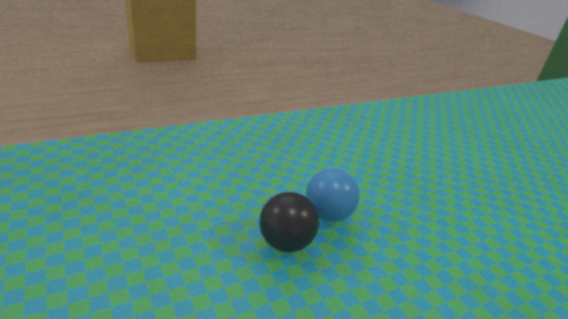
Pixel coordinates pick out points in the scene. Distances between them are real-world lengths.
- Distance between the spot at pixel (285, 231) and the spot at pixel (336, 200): 4.9 centimeters
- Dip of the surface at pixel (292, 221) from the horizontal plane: 48 deg
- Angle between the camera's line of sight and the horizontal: 32 deg
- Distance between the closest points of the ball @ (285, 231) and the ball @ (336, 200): 0.7 centimeters
